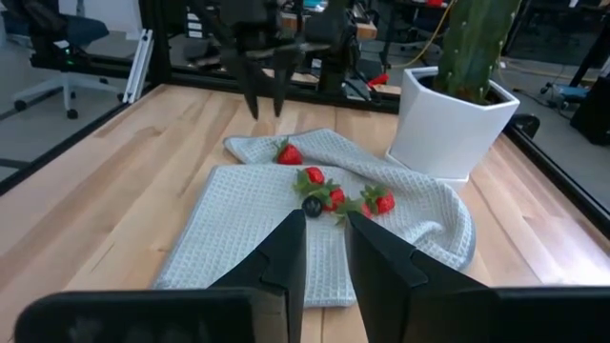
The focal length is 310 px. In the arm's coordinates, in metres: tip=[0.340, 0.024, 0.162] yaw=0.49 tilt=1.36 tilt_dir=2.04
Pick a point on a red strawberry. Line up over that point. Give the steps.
Red strawberry: at (289, 156)
Spot straight below the gripper: below the picture
Gap right in the picture ≈ -0.015 m
Gap up in the picture ≈ 0.291 m
Picture right, in the arm's axes = (cos(yaw), sin(yaw)) = (cos(0.49), sin(0.49)) = (0.882, 0.471)
Picture up, in the arm's axes = (-sin(yaw), cos(yaw)) = (-0.471, 0.882)
Move = gap right × picture right + gap up × picture up = -0.015 × (0.882, 0.471) + 0.291 × (-0.471, 0.882) = (-0.150, 0.250) m
Target = tip + move = (0.340, 0.024) + (-0.150, 0.250) = (0.190, 0.274) m
Distance to move = √((-0.150)² + 0.250²) = 0.292 m
Lined up to begin with (within 0.02 m)? 0.292 ≥ 0.02, so no
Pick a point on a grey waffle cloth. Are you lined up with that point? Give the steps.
Grey waffle cloth: at (249, 199)
Spot straight below the gripper: below the picture
Gap right in the picture ≈ -0.059 m
Gap up in the picture ≈ 0.213 m
Picture right, in the arm's axes = (cos(yaw), sin(yaw)) = (cos(0.49), sin(0.49)) = (0.882, 0.471)
Picture up, in the arm's axes = (-sin(yaw), cos(yaw)) = (-0.471, 0.882)
Move = gap right × picture right + gap up × picture up = -0.059 × (0.882, 0.471) + 0.213 × (-0.471, 0.882) = (-0.152, 0.160) m
Target = tip + move = (0.340, 0.024) + (-0.152, 0.160) = (0.188, 0.184) m
Distance to move = √((-0.152)² + 0.160²) = 0.221 m
Lined up (within 0.02 m)? 0.221 ≥ 0.02, so no
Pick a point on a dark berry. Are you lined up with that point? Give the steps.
Dark berry: at (312, 203)
Spot straight below the gripper: below the picture
Gap right in the picture ≈ 0.016 m
Gap up in the picture ≈ 0.199 m
Picture right, in the arm's axes = (cos(yaw), sin(yaw)) = (cos(0.49), sin(0.49)) = (0.882, 0.471)
Picture up, in the arm's axes = (-sin(yaw), cos(yaw)) = (-0.471, 0.882)
Move = gap right × picture right + gap up × picture up = 0.016 × (0.882, 0.471) + 0.199 × (-0.471, 0.882) = (-0.080, 0.183) m
Target = tip + move = (0.340, 0.024) + (-0.080, 0.183) = (0.260, 0.207) m
Distance to move = √((-0.080)² + 0.183²) = 0.200 m
Lined up (within 0.02 m)? 0.200 ≥ 0.02, so no
